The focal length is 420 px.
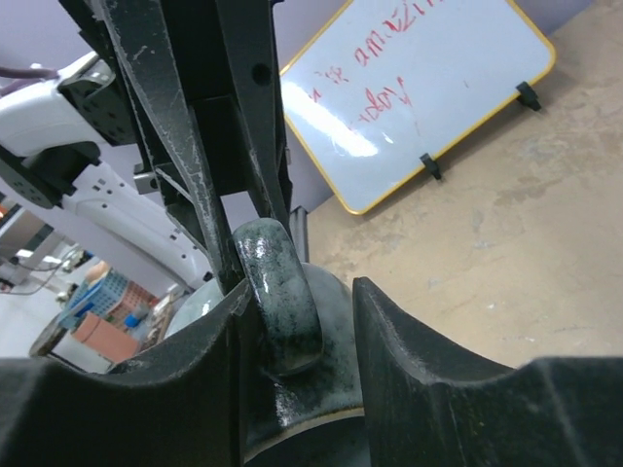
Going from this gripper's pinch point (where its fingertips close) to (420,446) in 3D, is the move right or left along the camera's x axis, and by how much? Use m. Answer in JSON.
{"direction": "right", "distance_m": 0.018}

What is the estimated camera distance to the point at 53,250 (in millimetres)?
1192

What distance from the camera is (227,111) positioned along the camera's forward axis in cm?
16.7

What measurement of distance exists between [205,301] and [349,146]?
0.54 meters

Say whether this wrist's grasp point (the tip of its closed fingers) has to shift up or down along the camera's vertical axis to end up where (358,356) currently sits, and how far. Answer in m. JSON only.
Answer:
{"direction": "down", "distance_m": 0.019}

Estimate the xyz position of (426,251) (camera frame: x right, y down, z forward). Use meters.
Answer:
(0.145, 0.023, 0.530)

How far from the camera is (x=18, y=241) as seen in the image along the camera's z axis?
1077mm

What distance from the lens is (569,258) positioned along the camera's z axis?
15.42 inches

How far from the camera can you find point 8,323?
8.269 ft

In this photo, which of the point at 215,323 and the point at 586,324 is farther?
the point at 586,324

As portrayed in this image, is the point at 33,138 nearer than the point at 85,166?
Yes

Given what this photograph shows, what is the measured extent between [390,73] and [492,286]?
35.5cm

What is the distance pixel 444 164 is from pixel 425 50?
0.16 metres

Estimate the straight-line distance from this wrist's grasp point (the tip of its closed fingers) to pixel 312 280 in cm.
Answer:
0.5

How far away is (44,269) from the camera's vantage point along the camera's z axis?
3.850 feet

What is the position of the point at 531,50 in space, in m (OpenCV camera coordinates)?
(0.281, -0.235, 0.541)

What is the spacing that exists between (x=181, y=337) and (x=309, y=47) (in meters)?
0.67

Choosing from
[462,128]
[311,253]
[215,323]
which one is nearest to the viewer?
[215,323]

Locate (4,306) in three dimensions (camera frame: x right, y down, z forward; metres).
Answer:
(-1.869, 0.447, 2.534)

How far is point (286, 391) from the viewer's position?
0.12 m

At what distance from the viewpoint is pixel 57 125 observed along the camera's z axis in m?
0.39

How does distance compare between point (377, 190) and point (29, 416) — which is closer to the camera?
point (29, 416)

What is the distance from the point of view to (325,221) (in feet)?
2.50

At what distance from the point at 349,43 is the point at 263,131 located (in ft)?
1.80

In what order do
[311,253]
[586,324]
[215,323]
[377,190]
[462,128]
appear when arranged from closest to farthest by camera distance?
[215,323]
[586,324]
[462,128]
[377,190]
[311,253]

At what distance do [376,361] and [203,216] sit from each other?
87 mm

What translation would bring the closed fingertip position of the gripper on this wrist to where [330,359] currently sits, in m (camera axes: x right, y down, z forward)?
(0.008, 0.021, -0.019)
